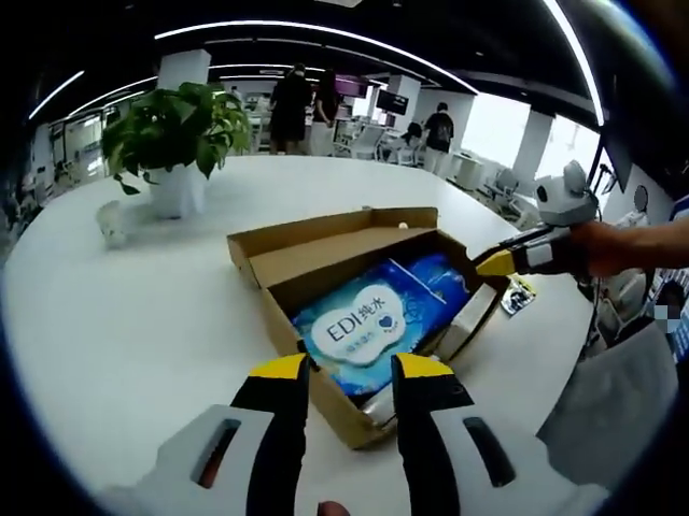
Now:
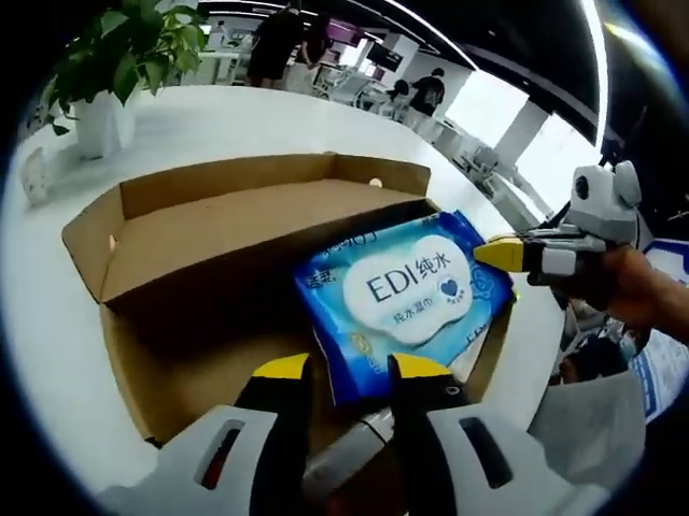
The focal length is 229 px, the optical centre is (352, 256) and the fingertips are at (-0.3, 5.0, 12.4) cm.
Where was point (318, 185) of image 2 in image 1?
[364, 232]
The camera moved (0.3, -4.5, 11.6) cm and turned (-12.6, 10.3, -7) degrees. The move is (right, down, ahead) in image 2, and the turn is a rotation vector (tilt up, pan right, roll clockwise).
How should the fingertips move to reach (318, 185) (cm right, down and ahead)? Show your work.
Same point in image 1: (364, 232)
Lens distortion: too large to triangulate
Estimated depth ≈ 26.8 cm
Right of the camera ≈ -4.2 cm
Down from the camera ≈ -8.7 cm
Offset = (right, down, depth) - fingertips = (-4.2, -8.7, 26.8) - (-0.3, 5.0, 12.4) = (-3.9, -13.7, 14.4) cm
Between the fingers? no
